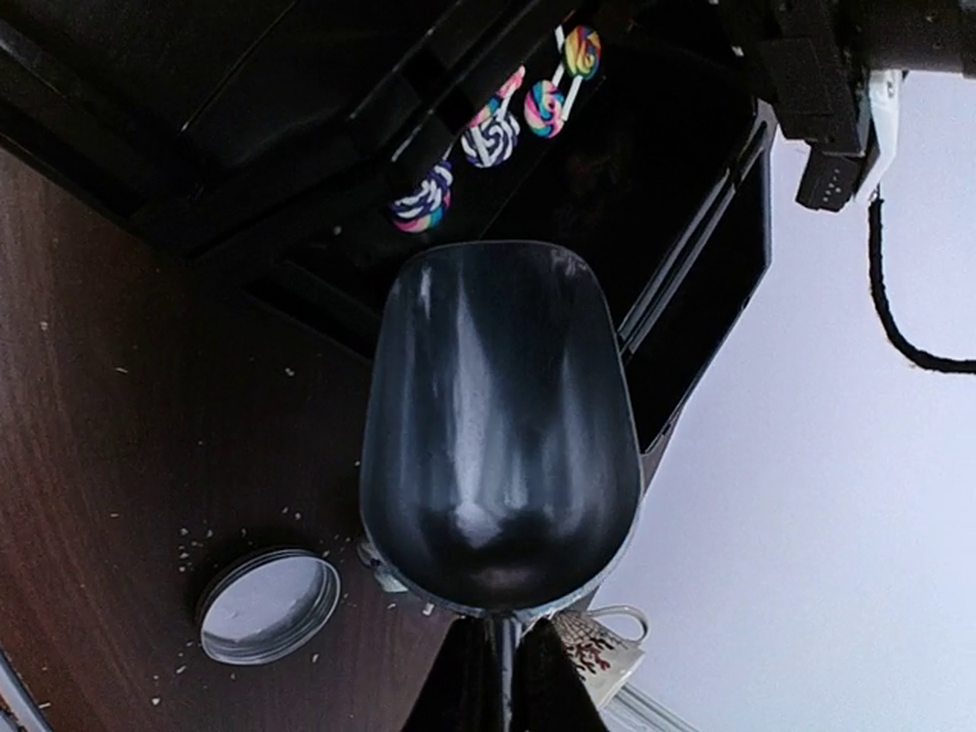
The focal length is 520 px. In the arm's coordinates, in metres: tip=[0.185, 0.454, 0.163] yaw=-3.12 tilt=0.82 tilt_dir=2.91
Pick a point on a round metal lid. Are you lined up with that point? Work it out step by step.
Round metal lid: pixel (266, 606)
Going straight down, the gripper lands at: (221, 361)
Gap right in the image ≈ -0.031 m, after correcting for the viewing angle (in raw pixels, the point is right of the landing spot)
Gap up in the image ≈ -0.148 m
Image right, in the arm's axes = (cos(yaw), sin(yaw)) = (cos(-3.12), sin(-3.12)) = (-1.000, -0.022)
Image up, in the arm's axes = (-sin(yaw), cos(yaw)) = (0.022, -1.000)
Move = gap right × image right + gap up × image up = -0.031 × (-1.000, -0.022) + (-0.148) × (0.022, -1.000) = (0.028, 0.149) m
Target = tip + move = (0.185, 0.454) + (0.028, 0.149) = (0.213, 0.603) m
Length of the move = √(0.028² + 0.149²) = 0.152 m
Lined up (within 0.02 m)? 0.152 ≥ 0.02, so no
